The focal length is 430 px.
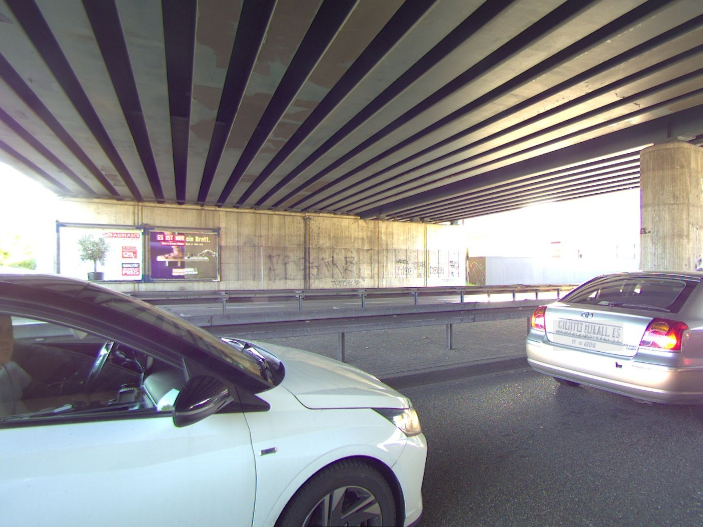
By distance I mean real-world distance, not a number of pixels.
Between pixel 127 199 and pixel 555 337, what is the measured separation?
2326 cm

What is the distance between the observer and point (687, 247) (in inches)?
478

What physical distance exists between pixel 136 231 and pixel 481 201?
1963 centimetres

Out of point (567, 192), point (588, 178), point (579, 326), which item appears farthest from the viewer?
point (567, 192)

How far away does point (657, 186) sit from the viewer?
39.8ft

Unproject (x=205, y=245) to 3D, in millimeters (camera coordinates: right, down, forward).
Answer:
(-8226, -978, 24552)

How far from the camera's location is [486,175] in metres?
20.3

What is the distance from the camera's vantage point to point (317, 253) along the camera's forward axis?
28.0 metres

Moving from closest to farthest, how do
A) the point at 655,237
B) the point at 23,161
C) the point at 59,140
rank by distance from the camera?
1. the point at 655,237
2. the point at 59,140
3. the point at 23,161

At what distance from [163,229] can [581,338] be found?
22890mm

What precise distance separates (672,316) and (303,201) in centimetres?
2293

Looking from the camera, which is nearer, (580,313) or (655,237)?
(580,313)

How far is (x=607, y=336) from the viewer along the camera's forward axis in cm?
413

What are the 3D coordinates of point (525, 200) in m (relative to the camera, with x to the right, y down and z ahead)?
(10.43, -3.65, 25.80)

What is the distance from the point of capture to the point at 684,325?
394cm

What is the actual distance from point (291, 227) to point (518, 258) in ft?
72.0

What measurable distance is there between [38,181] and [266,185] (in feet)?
33.1

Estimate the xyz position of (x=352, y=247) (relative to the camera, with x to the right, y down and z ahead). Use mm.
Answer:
(37, -1017, 29315)

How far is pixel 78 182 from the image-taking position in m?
20.2

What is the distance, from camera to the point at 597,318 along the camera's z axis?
4283 mm

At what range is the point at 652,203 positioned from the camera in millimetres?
12235

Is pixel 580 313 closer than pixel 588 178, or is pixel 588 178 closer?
pixel 580 313

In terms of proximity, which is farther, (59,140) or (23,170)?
(23,170)
